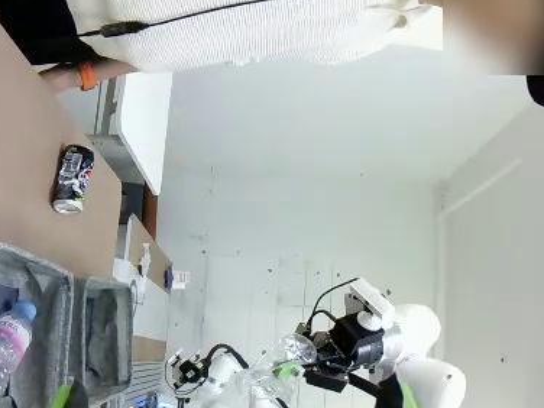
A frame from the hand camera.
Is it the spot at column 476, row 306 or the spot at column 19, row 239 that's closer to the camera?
the spot at column 19, row 239
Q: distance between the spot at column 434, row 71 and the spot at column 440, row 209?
5.1 ft
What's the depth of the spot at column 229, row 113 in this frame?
10.8 ft
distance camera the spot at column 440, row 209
13.1 ft
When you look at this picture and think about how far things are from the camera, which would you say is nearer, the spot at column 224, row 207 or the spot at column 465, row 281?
the spot at column 465, row 281
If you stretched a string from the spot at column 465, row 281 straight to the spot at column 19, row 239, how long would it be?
10.7 ft
